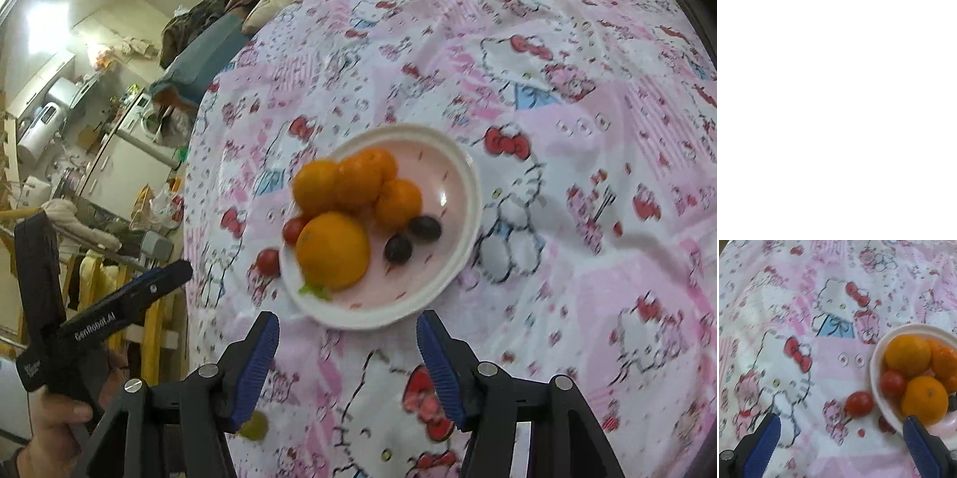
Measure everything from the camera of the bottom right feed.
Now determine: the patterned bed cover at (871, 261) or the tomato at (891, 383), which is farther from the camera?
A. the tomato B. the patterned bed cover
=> B
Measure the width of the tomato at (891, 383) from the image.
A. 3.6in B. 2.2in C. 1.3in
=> C
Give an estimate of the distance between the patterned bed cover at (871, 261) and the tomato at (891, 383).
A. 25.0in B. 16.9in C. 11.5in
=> C
